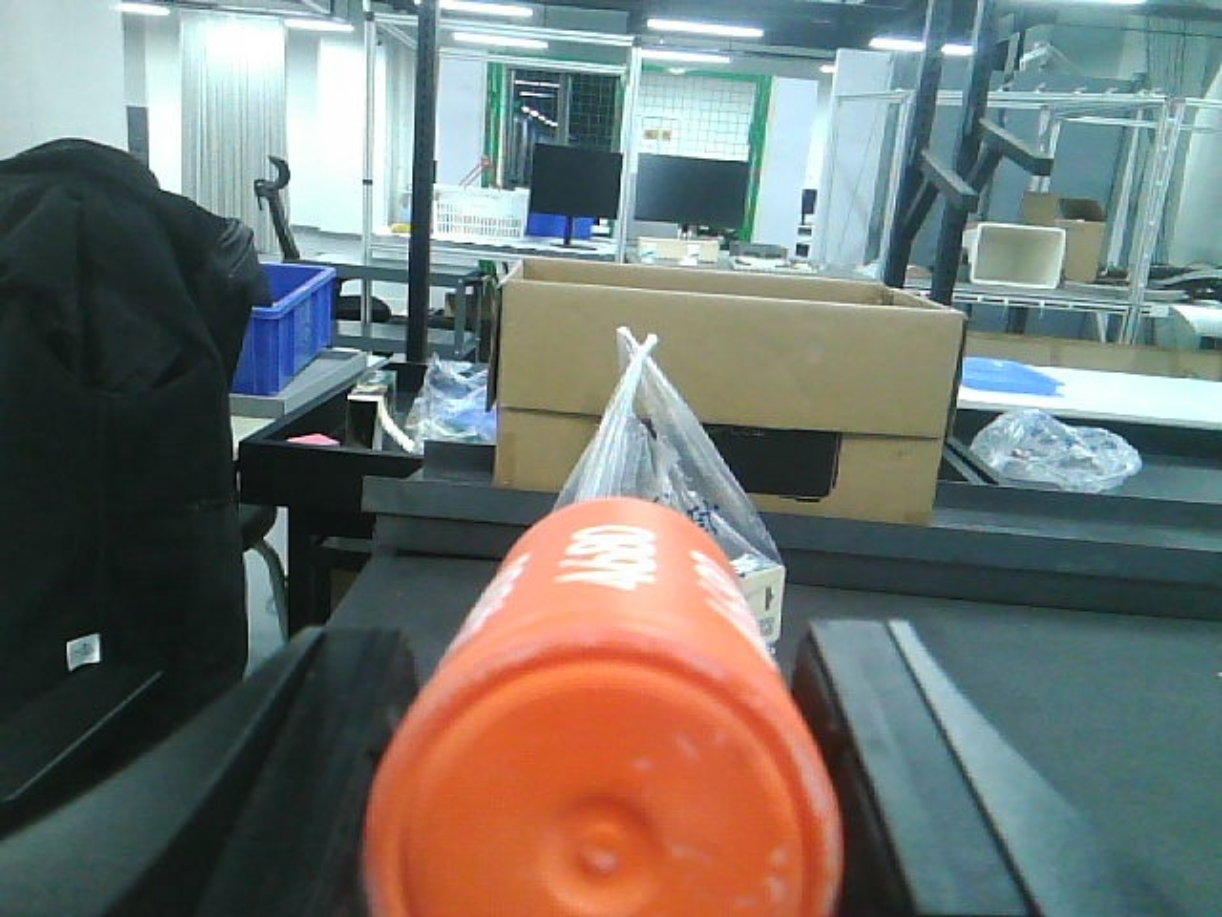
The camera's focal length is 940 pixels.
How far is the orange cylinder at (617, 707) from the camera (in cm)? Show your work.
Real size ≈ 3.4 cm
Endpoints: (411, 707), (795, 707)
Apparent size = 795 − 411 = 384 px
Distance from the camera = focal length × real size ÷ apparent size = 940 × 3.4 ÷ 384 = 8.3 cm
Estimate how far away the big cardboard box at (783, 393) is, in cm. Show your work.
Real size ≈ 44.9 cm
Endpoints: (494, 369), (947, 407)
Apparent size = √((947 − 494)² + (407 − 369)²) = 455 px
Distance from the camera = focal length × real size ÷ apparent size = 940 × 44.9 ÷ 455 = 92.8 cm
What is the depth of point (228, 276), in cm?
105.8
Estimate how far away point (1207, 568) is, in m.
0.94
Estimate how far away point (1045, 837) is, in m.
0.07
